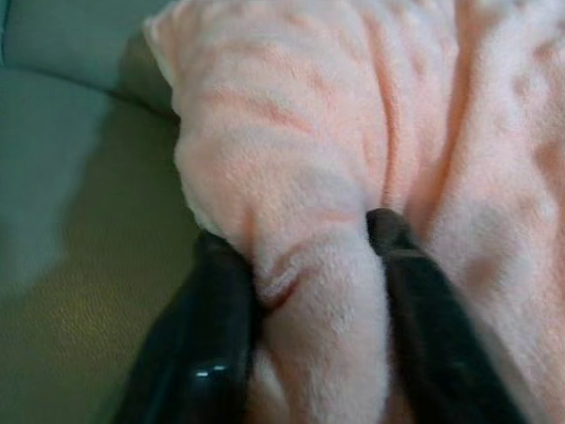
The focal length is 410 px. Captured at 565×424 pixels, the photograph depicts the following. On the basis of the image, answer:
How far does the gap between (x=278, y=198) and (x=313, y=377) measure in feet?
0.110

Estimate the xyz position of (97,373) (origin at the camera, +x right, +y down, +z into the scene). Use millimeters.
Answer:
(-78, 69, 170)

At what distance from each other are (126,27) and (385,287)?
0.211 metres

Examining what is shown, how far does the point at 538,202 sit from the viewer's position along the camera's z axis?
0.323 feet

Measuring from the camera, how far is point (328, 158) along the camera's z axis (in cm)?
9.1

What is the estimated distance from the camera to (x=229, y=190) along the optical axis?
0.084 metres

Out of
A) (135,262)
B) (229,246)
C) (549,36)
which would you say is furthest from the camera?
(135,262)

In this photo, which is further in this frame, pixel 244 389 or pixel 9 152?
pixel 9 152

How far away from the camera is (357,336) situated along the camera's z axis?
63mm

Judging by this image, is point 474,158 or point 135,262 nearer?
point 474,158

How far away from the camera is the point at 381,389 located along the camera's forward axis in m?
0.061

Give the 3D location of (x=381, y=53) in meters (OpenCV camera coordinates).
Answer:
(0.030, -0.048, 0.122)

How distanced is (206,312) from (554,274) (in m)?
0.073

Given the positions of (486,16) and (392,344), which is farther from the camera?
(486,16)

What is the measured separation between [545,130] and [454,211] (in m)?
0.039

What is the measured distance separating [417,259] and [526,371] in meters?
0.027

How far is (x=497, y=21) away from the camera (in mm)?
136

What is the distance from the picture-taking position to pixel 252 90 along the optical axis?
0.098m

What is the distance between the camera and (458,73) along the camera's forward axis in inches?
5.01

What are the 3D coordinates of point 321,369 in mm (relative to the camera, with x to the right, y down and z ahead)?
(6, 24, 61)

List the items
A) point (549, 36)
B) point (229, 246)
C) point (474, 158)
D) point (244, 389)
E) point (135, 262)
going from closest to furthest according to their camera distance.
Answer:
point (244, 389) → point (229, 246) → point (474, 158) → point (549, 36) → point (135, 262)

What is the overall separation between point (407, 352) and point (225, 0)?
0.123m

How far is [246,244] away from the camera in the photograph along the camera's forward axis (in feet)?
0.261
